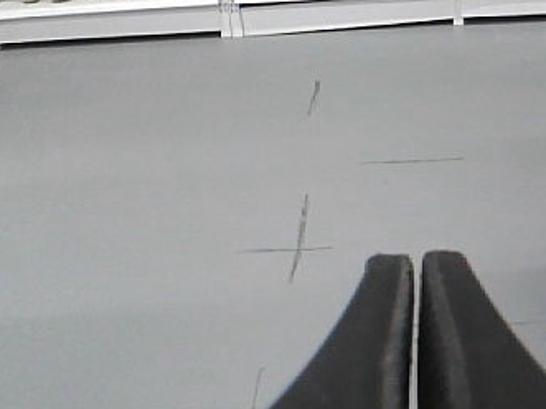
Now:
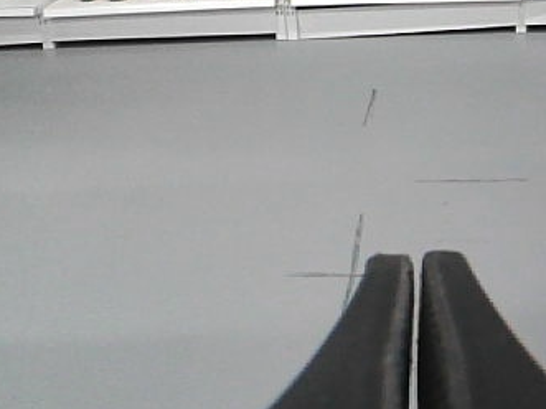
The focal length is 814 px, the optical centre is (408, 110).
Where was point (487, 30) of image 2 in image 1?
[426, 23]
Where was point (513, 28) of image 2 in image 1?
[451, 21]
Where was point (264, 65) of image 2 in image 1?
[210, 61]
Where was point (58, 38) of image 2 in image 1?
[2, 40]
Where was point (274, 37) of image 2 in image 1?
[219, 34]
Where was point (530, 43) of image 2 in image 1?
[466, 35]
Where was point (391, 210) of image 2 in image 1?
[335, 190]
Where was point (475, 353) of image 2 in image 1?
on the gripper
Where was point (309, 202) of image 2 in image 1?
[256, 185]
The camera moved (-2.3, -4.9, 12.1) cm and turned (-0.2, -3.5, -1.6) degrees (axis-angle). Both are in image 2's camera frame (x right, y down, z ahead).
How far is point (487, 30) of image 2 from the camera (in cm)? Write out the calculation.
Match in image 1: (426, 23)
Lens distortion: small
Without the rotation = (426, 23) rotated by (0.2, 3.5, 1.6) degrees = (478, 21)
Shift in x = 478 - 487 = -9 px, too small to triangulate
Estimated depth: about 315.4 cm
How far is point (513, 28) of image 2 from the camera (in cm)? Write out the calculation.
Match in image 1: (451, 21)
Lens distortion: small
Without the rotation = (451, 21) rotated by (0.2, 3.5, 1.6) degrees = (504, 20)
Shift in x = 504 - 513 = -9 px, too small to triangulate
Estimated depth: about 315.6 cm
